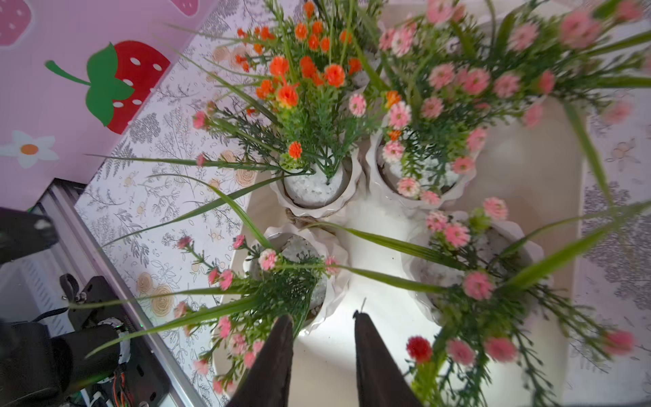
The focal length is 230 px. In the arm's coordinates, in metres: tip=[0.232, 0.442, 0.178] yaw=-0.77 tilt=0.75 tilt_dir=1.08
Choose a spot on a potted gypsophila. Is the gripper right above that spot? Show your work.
Potted gypsophila: at (469, 75)
Where the gripper would land: (359, 288)
Offset right in the picture ≈ 0.071 m
Offset up in the picture ≈ 0.108 m
Picture right, in the arm's axes = (cos(yaw), sin(yaw)) = (cos(-0.77), sin(-0.77)) = (0.718, -0.696)
Picture up, in the arm's axes = (-sin(yaw), cos(yaw)) = (0.696, 0.718)
Move = offset right · picture right + offset up · picture up = 0.071 · (0.718, -0.696) + 0.108 · (0.696, 0.718) = (0.126, 0.028) m
Target = tip + move = (0.232, 0.442) + (0.126, 0.028) = (0.358, 0.470) m
Distance to move = √(0.126² + 0.028²) = 0.129 m
Lined up (within 0.02 m)? 0.129 ≥ 0.02, so no
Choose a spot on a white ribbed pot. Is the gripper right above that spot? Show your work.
White ribbed pot: at (380, 190)
Where the gripper would land: (359, 288)
Offset right in the picture ≈ 0.027 m
Offset up in the picture ≈ 0.081 m
Picture right, in the arm's axes = (cos(yaw), sin(yaw)) = (cos(-0.77), sin(-0.77)) = (0.718, -0.696)
Picture up, in the arm's axes = (-sin(yaw), cos(yaw)) = (0.696, 0.718)
Move = offset right · picture right + offset up · picture up = 0.027 · (0.718, -0.696) + 0.081 · (0.696, 0.718) = (0.076, 0.039) m
Target = tip + move = (0.232, 0.442) + (0.076, 0.039) = (0.308, 0.481) m
Distance to move = √(0.076² + 0.039²) = 0.085 m
Lined up (within 0.02 m)? 0.085 ≥ 0.02, so no
